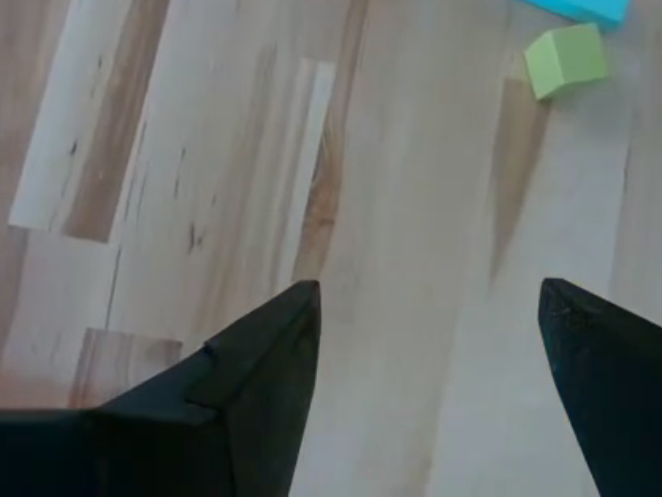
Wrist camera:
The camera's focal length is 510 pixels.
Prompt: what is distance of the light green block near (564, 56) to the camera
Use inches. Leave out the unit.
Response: 10.6

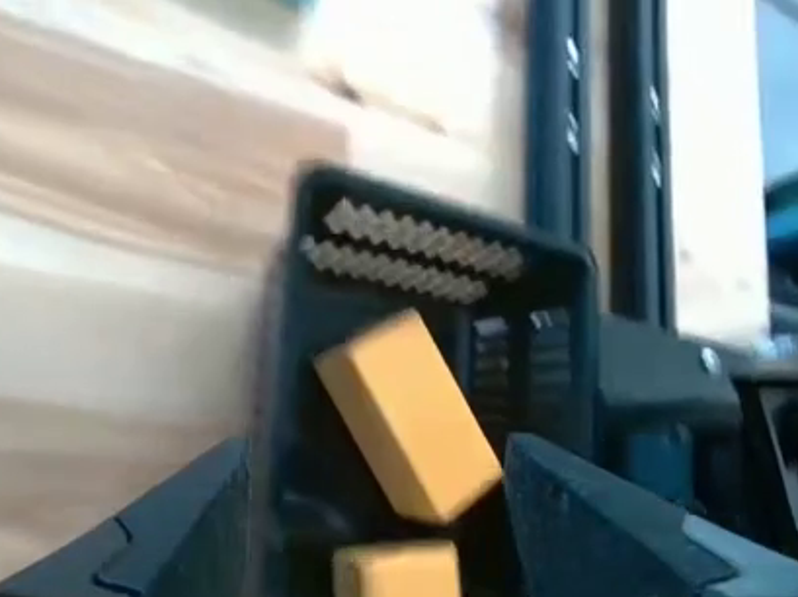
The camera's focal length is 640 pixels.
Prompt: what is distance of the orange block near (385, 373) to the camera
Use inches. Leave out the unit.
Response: 7.9

